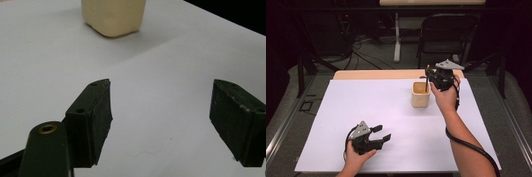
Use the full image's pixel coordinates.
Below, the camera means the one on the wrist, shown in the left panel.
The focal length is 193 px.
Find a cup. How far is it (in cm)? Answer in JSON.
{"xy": [113, 10], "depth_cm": 27.2}
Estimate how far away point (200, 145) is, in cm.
19.2
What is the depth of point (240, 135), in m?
0.084
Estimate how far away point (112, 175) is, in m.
0.154
